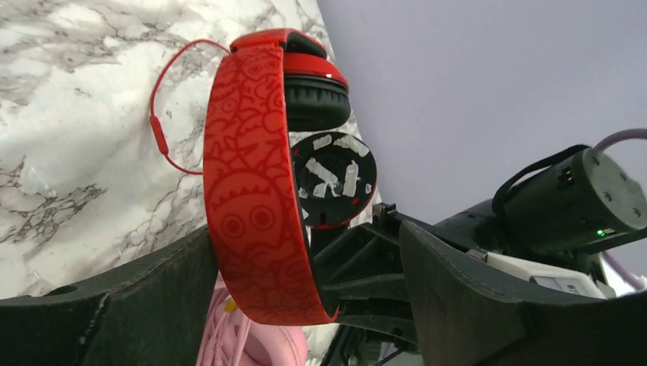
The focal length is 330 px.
(1) If the gripper moved sideways into the pink headphones near [241, 342], which side of the gripper, left or right, would lead into the contact, as the camera sees it?
Solution: left
(2) Would a depth camera at this viewpoint give the red-and-black headphones near [279, 89] a greater depth reading than the pink headphones near [241, 342]?
Solution: no
(3) If the red-and-black headphones near [279, 89] and the pink headphones near [241, 342] were towed in a line straight toward the camera, would the red-and-black headphones near [279, 89] be in front?
Solution: yes
(4) After mirroring the image top-to-bottom, which would appear higher, the red-and-black headphones near [279, 89] or the pink headphones near [241, 342]?
Solution: the pink headphones
